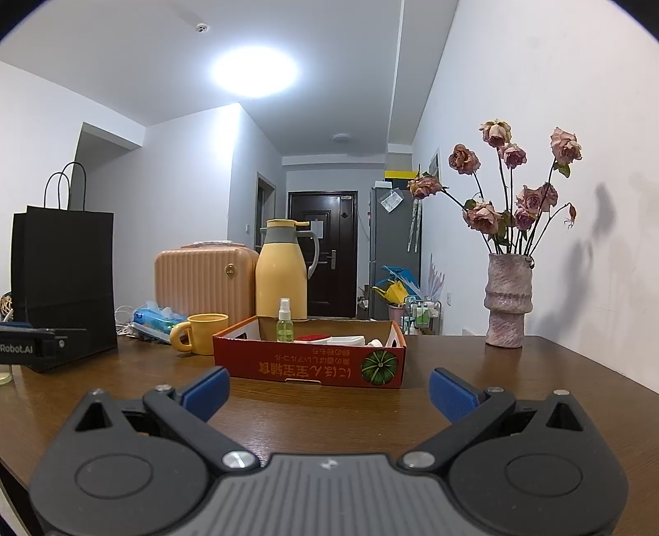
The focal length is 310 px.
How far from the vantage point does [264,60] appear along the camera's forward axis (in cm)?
206.2

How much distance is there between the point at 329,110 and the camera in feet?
10.22

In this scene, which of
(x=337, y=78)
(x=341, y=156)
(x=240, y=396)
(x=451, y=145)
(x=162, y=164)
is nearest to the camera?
(x=240, y=396)

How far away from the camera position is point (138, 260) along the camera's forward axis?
3.10m

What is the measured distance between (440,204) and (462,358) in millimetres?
1987

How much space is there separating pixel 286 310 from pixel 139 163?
371.9cm

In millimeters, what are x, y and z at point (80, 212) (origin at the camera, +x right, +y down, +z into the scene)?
(-546, -186, 485)

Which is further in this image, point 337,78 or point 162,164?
point 162,164

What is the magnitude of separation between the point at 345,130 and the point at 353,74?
1.37 meters

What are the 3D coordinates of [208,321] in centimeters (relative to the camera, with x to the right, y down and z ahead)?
(-26.0, 5.1, 61.9)

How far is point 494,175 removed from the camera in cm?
118.1

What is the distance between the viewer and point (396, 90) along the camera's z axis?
2341mm

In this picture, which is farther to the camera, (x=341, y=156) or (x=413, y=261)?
(x=341, y=156)

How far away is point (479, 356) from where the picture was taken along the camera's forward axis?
0.64 m

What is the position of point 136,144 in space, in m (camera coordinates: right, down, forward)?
(-2.420, -1.902, 2.900)

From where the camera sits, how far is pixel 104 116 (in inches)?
88.11

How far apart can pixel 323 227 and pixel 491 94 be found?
13.423 ft

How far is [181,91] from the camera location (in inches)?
92.87

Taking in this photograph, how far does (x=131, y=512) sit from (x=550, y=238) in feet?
3.42

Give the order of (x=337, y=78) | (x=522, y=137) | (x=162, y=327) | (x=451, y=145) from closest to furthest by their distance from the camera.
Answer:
(x=162, y=327), (x=522, y=137), (x=451, y=145), (x=337, y=78)

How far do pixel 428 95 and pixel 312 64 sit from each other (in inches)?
43.57

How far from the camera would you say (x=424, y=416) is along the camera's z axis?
1.242ft
